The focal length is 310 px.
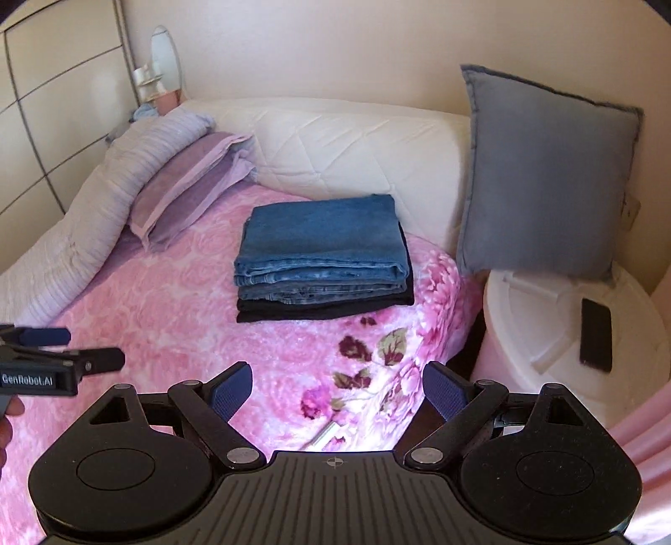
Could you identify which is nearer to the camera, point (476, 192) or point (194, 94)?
point (476, 192)

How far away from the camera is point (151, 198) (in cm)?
81.5

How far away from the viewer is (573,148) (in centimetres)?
40.1

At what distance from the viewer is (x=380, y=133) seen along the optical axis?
0.67 metres

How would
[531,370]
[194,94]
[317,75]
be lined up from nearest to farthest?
[531,370], [317,75], [194,94]

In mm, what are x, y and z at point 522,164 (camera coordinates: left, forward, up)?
(-357, 464, 223)

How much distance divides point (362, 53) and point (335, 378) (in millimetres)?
838

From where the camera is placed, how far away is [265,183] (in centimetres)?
96.0

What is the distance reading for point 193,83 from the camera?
1124mm

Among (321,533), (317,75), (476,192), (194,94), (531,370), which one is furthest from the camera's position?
(194,94)

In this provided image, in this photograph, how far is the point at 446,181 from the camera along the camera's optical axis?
1.999ft

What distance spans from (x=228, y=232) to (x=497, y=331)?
729 millimetres

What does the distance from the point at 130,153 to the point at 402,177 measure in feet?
2.82

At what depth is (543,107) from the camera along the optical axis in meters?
0.40

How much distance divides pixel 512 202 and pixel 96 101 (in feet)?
7.30

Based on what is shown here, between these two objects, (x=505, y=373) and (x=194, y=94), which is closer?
(x=505, y=373)

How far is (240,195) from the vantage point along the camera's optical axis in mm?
960

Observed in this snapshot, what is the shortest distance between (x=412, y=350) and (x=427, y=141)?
447 millimetres

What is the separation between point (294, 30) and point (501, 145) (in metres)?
0.74

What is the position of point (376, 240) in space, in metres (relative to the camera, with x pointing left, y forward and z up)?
(-0.090, 0.608, 0.087)

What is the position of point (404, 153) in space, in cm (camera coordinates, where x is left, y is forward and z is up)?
(-16.6, 64.0, 29.7)

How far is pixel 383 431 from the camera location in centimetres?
57.4

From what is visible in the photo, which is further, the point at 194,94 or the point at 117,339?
the point at 194,94
